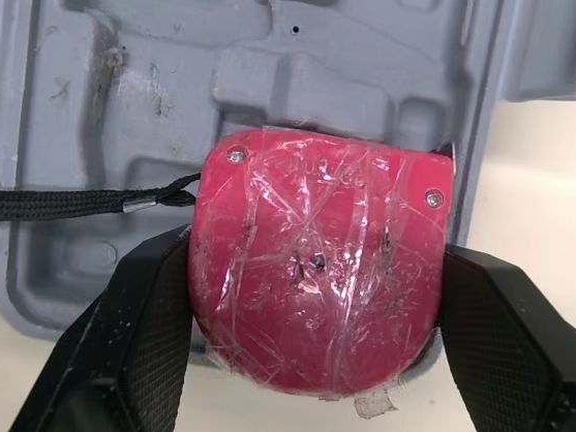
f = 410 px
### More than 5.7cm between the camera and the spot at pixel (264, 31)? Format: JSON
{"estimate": true}

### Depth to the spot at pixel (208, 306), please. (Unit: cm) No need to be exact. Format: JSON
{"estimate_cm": 8}

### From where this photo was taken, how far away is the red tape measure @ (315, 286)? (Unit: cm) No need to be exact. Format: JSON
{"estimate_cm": 8}

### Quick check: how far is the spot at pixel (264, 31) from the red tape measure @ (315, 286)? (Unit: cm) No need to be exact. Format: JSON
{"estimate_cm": 7}

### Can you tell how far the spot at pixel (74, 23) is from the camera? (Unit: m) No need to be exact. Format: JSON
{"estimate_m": 0.10}

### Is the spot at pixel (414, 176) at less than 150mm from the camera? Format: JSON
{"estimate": true}

